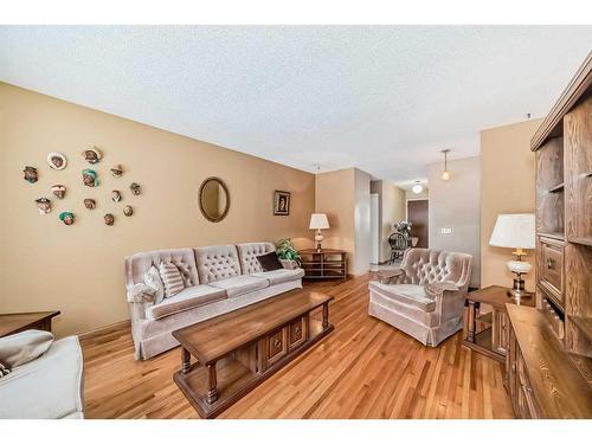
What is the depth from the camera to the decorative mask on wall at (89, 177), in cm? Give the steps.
Edge pixels: (90, 168), (90, 187)
Physical span across the view ≈ 20.1 cm
Span in pixels = 187 − 168 = 19 px
Focal length ≈ 210 px
Depth = focal length × physical span / span in pixels = 210 × 20.1 / 19 = 222.2 cm
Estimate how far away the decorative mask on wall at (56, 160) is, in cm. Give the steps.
Edge pixels: (47, 161), (67, 161)
Physical span across the view ≈ 20.5 cm
Span in pixels = 67 − 47 = 20 px
Depth = focal length × physical span / span in pixels = 210 × 20.5 / 20 = 215.2 cm
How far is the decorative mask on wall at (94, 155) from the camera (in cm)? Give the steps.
Edge pixels: (82, 155), (102, 155)
Physical span across the view ≈ 22.0 cm
Span in pixels = 102 − 82 = 20 px
Depth = focal length × physical span / span in pixels = 210 × 22.0 / 20 = 231.0 cm
